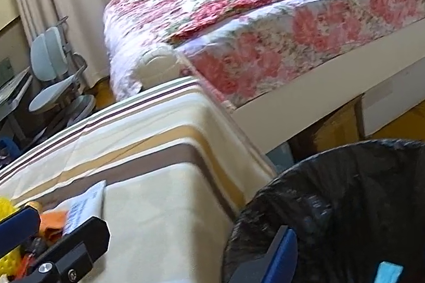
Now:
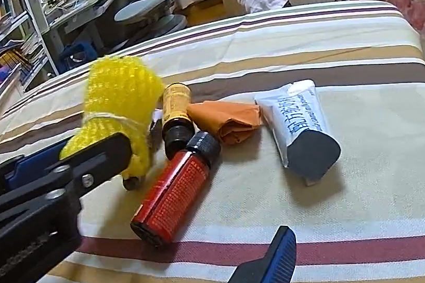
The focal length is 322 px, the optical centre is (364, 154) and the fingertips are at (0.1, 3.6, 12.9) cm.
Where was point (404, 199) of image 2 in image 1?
[134, 273]
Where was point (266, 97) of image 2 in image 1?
[75, 202]
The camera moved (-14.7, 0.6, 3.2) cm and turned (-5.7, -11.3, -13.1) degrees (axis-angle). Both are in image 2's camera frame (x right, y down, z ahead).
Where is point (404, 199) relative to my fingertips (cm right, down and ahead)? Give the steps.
Match in image 1: (134, 273)
Lens distortion: too large to triangulate
Estimated depth ≈ 15.8 cm
Right of the camera = (x - centre x) × depth / focal length = (404 - 364) × 15.8 / 322 = 2.0 cm
Down from the camera = (y - centre y) × depth / focal length = (199 - 154) × 15.8 / 322 = 2.2 cm
From the fingertips = (right, down, depth) - fingertips = (2.0, 2.2, 15.8) - (0.1, 3.6, 12.9) = (1.9, -1.4, 2.9) cm
Between the fingers? no
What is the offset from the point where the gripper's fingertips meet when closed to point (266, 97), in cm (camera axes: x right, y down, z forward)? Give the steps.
Match in image 1: (75, 202)
Lens distortion: too large to triangulate
Estimated depth ≈ 21.2 cm
Right of the camera ≈ -6.8 cm
Down from the camera ≈ -3.9 cm
From the fingertips = (right, down, depth) - fingertips = (-6.8, -3.9, 21.2) - (0.1, 3.6, 12.9) = (-6.9, -7.5, 8.3) cm
Between the fingers? no
